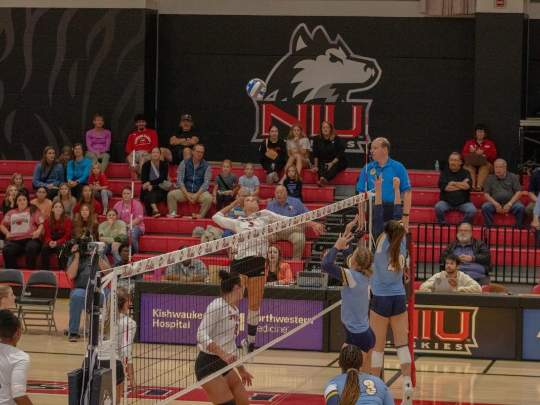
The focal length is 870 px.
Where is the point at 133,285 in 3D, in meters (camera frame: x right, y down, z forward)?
(-1.98, 1.20, 12.57)

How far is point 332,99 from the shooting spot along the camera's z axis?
19.9 meters

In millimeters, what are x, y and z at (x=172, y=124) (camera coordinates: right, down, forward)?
(-2314, -1840, 20511)

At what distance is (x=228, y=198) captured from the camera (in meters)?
17.2

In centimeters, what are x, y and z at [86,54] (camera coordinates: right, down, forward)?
(-417, -337, 1971)

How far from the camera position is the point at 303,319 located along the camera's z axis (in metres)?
11.9

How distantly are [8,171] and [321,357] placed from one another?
10.4m

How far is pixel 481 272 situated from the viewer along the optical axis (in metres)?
14.1

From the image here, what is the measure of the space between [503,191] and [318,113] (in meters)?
5.14

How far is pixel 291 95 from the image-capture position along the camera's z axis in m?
20.0

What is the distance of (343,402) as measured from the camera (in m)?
5.83

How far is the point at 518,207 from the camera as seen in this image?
16072mm

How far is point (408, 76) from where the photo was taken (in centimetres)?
1960

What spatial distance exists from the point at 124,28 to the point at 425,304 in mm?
10757

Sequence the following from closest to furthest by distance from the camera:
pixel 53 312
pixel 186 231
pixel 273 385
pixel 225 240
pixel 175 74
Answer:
pixel 225 240 < pixel 273 385 < pixel 53 312 < pixel 186 231 < pixel 175 74

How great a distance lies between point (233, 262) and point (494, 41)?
1063 cm

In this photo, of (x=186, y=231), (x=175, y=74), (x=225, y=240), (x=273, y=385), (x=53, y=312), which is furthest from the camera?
(x=175, y=74)

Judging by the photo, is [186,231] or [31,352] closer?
[31,352]

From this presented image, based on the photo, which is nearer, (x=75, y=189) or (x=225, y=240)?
(x=225, y=240)

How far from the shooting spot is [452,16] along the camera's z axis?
1920 centimetres

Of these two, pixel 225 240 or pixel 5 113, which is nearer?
pixel 225 240

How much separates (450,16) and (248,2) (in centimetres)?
460

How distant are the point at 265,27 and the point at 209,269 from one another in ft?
28.8
